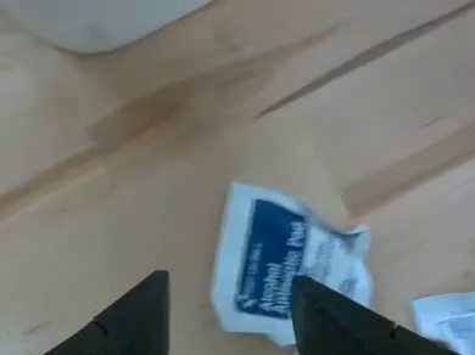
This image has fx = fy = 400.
the blue-printed sachet near column 278, row 263 distance from fingertips: 2.4 centimeters
